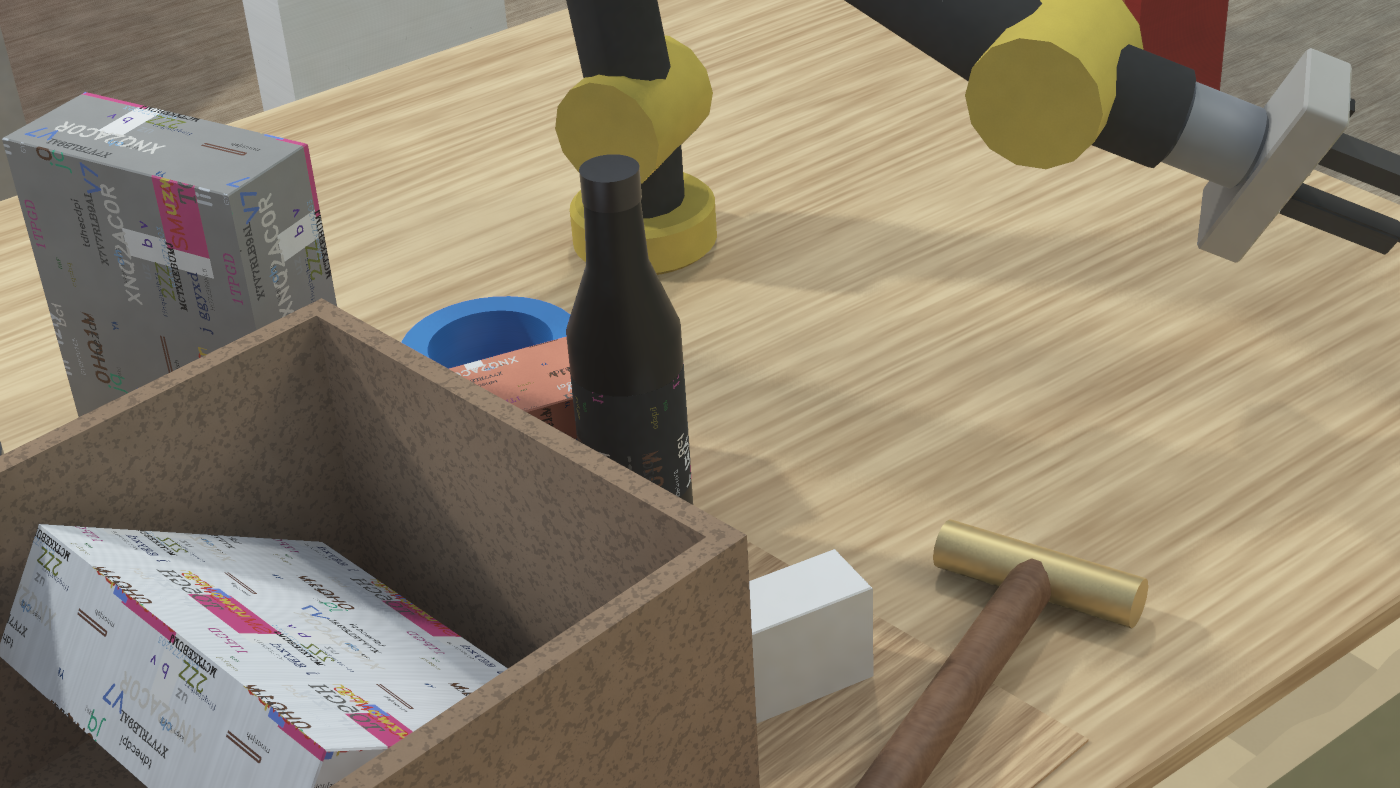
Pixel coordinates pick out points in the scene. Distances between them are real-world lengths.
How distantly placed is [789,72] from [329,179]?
1.257ft

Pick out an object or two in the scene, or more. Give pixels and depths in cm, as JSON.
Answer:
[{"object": "bottle", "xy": [626, 337], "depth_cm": 101.1}]

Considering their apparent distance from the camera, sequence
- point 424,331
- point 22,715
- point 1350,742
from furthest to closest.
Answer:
point 424,331 > point 22,715 > point 1350,742

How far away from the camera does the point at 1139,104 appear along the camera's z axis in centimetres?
108.2

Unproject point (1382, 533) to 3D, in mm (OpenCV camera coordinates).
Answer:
(371, 76, 1085)

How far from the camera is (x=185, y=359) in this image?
1.101 metres

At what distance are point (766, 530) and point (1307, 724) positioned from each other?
569mm

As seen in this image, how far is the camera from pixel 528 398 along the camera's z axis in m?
1.095

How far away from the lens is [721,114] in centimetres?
156.0

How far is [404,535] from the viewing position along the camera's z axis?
1.039m

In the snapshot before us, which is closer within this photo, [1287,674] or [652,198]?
[1287,674]

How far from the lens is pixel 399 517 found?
1034 millimetres

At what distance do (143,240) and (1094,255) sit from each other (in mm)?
632

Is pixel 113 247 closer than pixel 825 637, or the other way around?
pixel 825 637

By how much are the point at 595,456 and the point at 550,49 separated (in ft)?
2.818

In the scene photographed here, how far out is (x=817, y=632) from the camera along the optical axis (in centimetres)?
97.3

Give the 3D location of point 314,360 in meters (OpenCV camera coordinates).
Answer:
(-0.196, -0.017, 1.012)

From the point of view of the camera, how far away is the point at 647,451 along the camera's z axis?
3.435 feet
